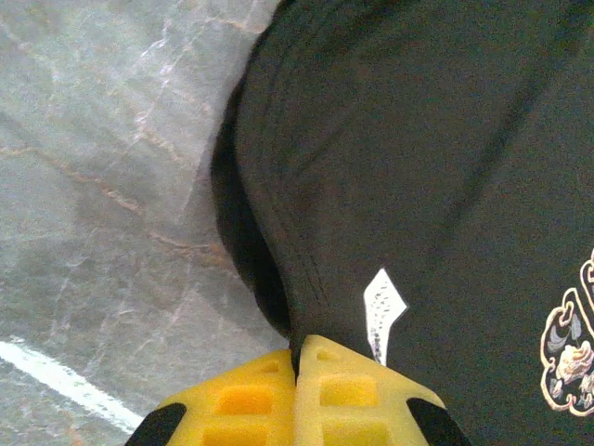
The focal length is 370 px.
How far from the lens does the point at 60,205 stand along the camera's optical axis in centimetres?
13.3

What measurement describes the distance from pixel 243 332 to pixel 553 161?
0.798 ft

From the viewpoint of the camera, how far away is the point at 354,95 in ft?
0.583

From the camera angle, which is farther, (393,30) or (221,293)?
(393,30)

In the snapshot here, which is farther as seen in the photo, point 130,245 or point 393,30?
point 393,30

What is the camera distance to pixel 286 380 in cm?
7.4

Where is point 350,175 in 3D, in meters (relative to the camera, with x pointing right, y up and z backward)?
(0.029, 0.024, -0.183)

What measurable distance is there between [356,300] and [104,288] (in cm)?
11.7

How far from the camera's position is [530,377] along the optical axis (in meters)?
0.270

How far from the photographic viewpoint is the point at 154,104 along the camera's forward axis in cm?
14.3

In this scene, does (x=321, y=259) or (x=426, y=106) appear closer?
(x=321, y=259)

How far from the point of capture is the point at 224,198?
0.159 meters

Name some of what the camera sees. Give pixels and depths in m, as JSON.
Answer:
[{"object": "small white tag", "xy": [382, 311], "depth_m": 0.198}, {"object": "cloth", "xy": [390, 139], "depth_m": 0.191}]

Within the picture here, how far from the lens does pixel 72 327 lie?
13.9cm

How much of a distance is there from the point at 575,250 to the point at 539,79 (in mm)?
135

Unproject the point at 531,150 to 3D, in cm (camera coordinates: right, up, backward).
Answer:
(16.1, 5.0, -24.3)

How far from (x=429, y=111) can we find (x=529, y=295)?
15.8 cm

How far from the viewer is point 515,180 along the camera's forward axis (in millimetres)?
239
